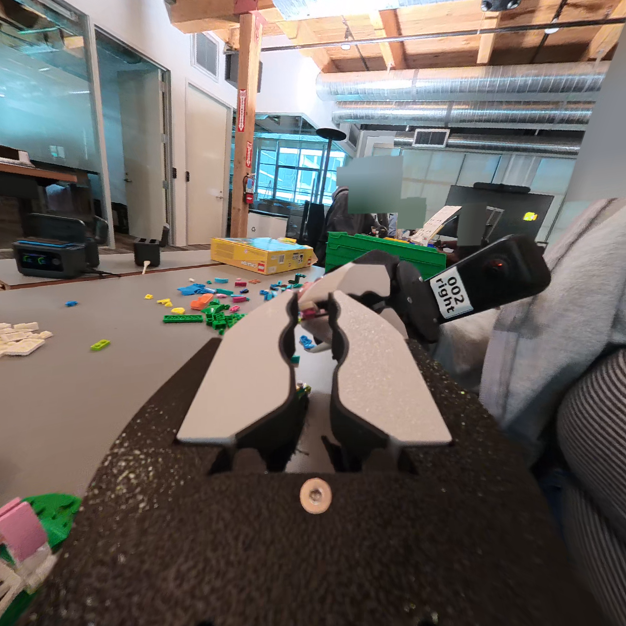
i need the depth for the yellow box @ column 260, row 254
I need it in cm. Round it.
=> Roughly 66cm.
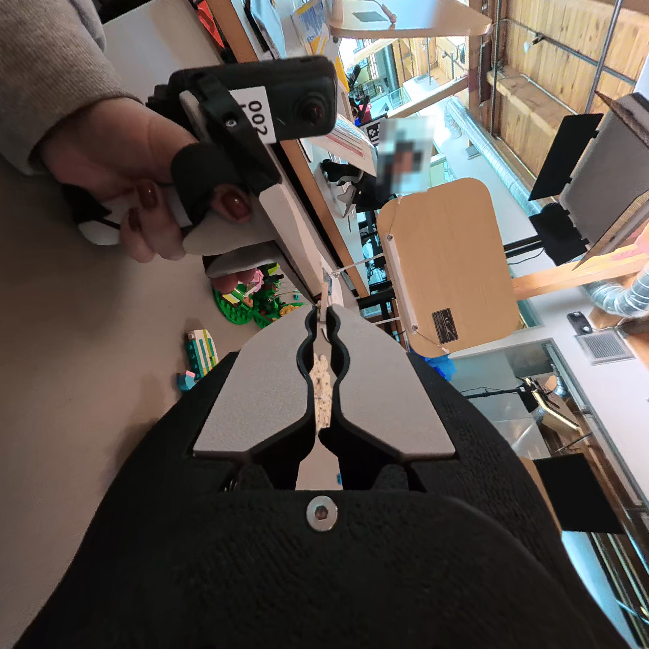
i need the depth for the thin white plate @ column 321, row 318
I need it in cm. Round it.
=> Roughly 13cm.
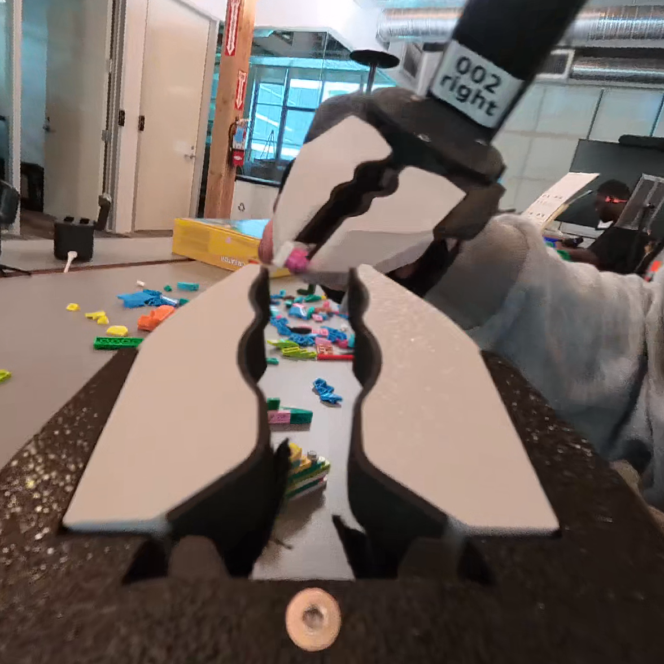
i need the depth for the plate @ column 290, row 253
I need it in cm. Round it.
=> Roughly 14cm.
